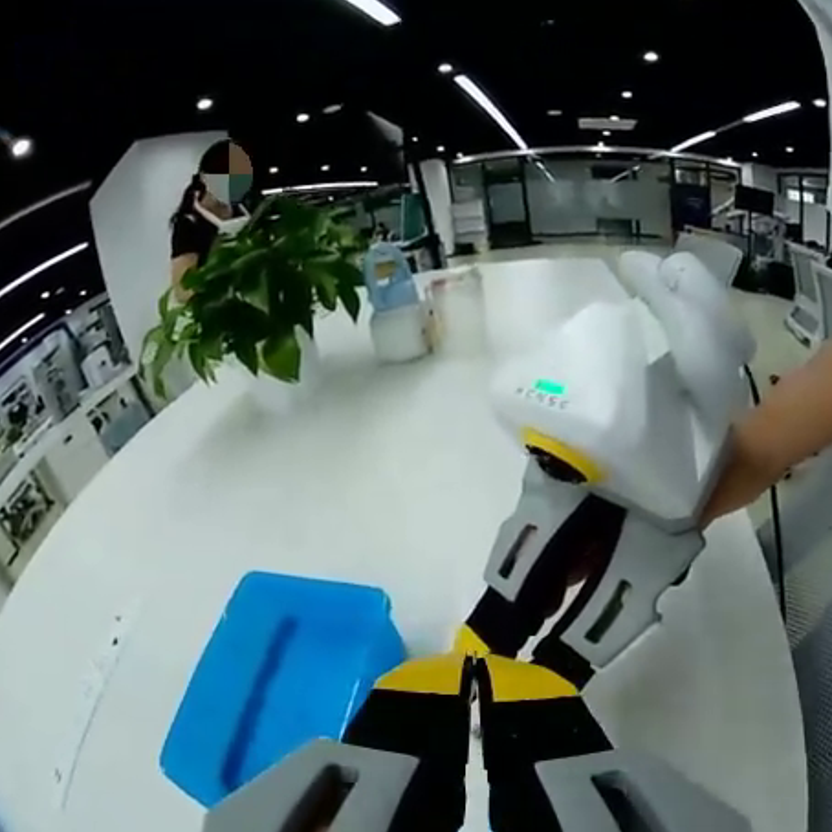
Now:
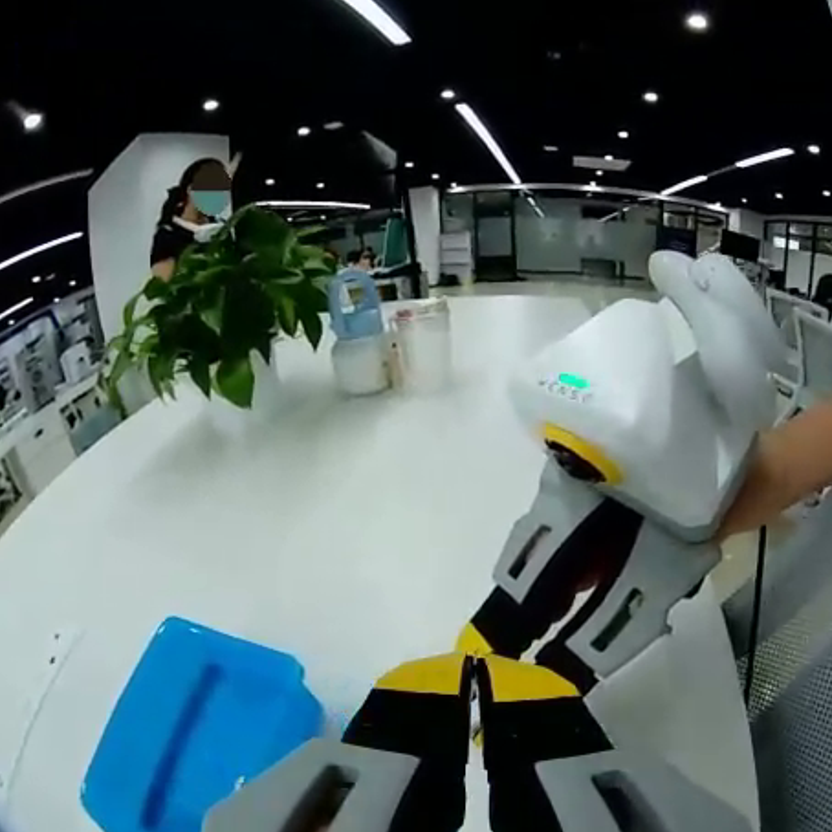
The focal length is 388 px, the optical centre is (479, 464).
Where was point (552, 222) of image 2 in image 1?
[563, 185]
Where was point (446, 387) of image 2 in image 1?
[482, 349]
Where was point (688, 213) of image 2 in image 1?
[699, 169]
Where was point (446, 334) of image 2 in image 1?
[479, 299]
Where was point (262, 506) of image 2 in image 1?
[321, 470]
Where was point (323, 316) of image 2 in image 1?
[360, 290]
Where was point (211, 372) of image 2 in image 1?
[258, 350]
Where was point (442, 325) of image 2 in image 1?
[475, 290]
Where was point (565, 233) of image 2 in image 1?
[577, 195]
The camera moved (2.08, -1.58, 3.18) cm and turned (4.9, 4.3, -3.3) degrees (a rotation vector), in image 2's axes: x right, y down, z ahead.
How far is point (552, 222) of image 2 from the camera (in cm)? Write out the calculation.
Same point in image 1: (563, 185)
Lens distortion: too large to triangulate
Depth by eye ≈ 516.8 cm
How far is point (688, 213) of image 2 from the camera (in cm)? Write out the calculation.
Same point in image 1: (699, 169)
Lens distortion: too large to triangulate
Depth by eye ≈ 461.8 cm
